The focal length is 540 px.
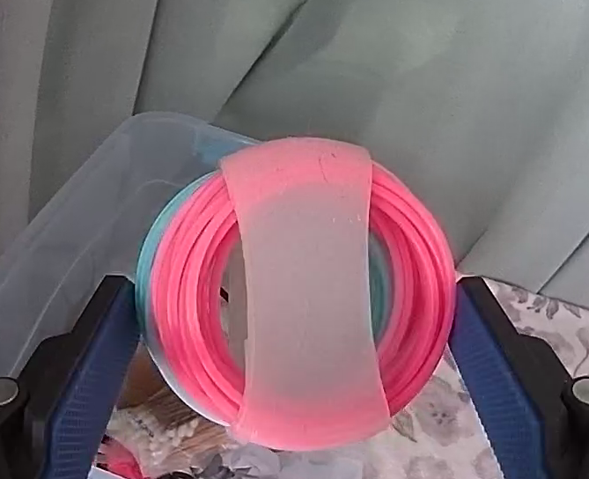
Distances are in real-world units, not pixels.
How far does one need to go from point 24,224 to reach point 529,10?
42.7 centimetres

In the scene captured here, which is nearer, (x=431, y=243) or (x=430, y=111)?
(x=431, y=243)

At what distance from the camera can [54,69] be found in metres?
0.342

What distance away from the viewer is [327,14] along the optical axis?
40.8 centimetres

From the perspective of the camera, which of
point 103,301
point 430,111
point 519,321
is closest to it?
point 103,301

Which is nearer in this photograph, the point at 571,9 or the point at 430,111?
the point at 571,9

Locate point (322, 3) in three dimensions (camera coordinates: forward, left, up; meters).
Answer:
(0.406, -0.023, 0.189)

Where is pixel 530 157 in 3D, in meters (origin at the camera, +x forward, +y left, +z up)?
(0.477, -0.226, 0.072)

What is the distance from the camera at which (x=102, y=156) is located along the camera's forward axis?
36.2cm

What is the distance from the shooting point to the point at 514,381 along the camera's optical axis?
8.1cm

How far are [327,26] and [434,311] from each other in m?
0.354

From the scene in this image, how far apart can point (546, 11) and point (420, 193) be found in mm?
221

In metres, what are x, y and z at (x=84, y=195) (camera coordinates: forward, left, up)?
(0.343, 0.140, 0.026)

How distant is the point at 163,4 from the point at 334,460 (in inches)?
13.67

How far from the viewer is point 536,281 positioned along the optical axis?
0.581m

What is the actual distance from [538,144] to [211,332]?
1.460 feet

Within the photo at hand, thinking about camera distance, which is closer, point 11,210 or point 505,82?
point 11,210

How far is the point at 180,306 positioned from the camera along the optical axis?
10.6cm

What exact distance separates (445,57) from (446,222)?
19.9 centimetres

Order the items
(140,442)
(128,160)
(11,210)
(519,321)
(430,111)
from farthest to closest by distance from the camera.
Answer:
(519,321), (430,111), (128,160), (11,210), (140,442)

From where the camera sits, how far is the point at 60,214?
312 millimetres

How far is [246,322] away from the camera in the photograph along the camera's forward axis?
0.359ft

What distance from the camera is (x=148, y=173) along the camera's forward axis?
17.35 inches
